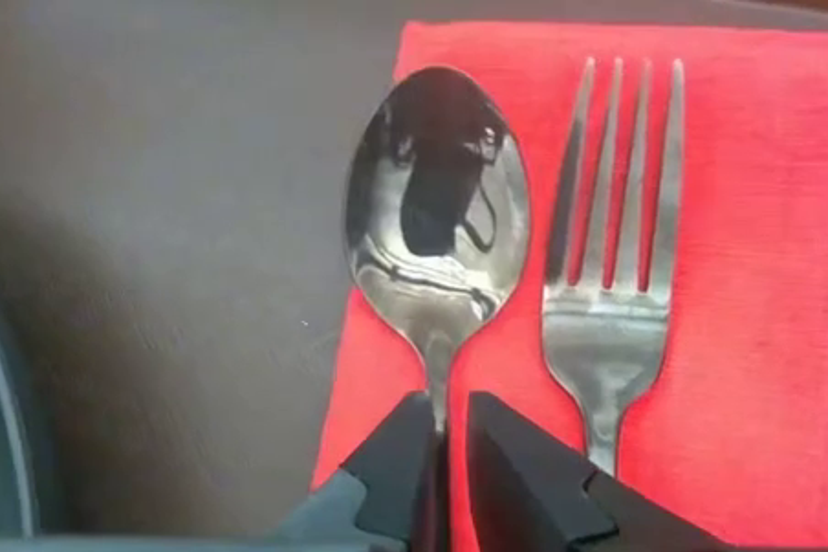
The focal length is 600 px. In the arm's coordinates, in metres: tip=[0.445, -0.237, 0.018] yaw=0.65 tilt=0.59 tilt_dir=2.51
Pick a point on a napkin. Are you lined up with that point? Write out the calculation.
Napkin: pixel (801, 276)
Spot straight below the gripper: (456, 432)
Offset right in the picture ~ 0.066 m
Offset up in the picture ~ 0.029 m
Picture right, in the arm's axes = (cos(yaw), sin(yaw)) = (cos(0.65), sin(0.65)) = (0.796, 0.605)
Picture up, in the arm's axes = (-sin(yaw), cos(yaw)) = (-0.605, 0.796)
Move = offset right * picture right + offset up * picture up = 0.066 * (0.796, 0.605) + 0.029 * (-0.605, 0.796) = (0.035, 0.063) m
Goal = tip + move = (0.445, -0.237) + (0.035, 0.063) = (0.480, -0.174) m
Length of the move = sqrt(0.035**2 + 0.063**2) = 0.072 m
Lined up (within 0.02 m)? 0.072 >= 0.02, so no
